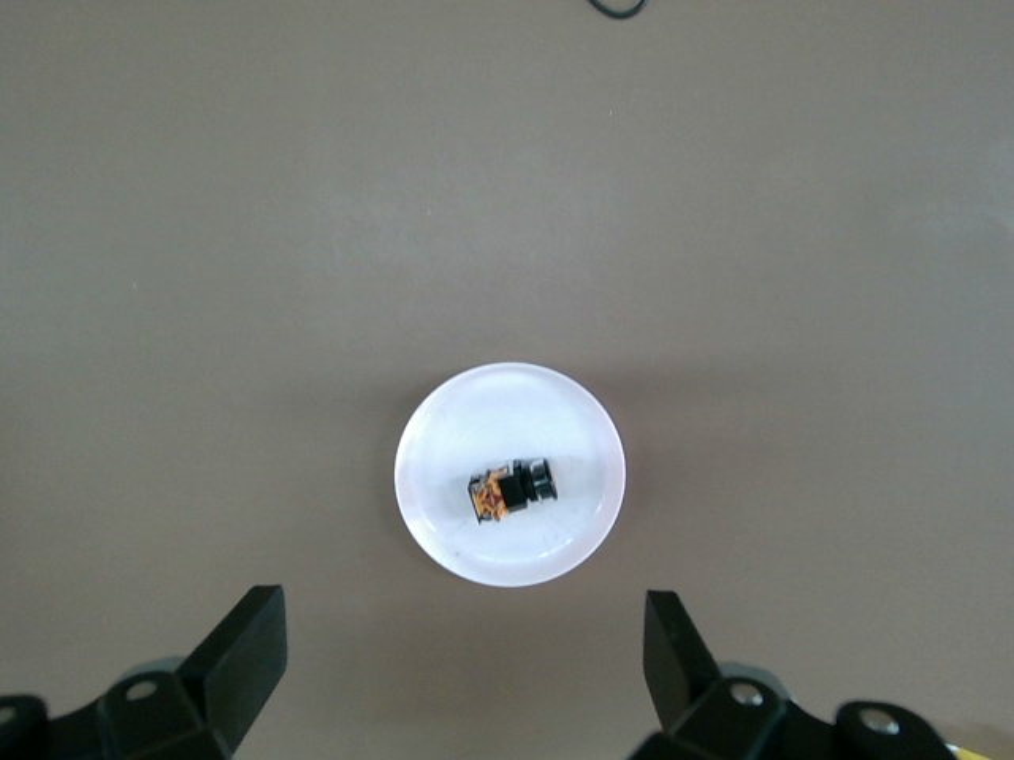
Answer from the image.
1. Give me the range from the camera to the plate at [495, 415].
Approx. 49.8 cm.
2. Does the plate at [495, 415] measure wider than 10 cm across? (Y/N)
Y.
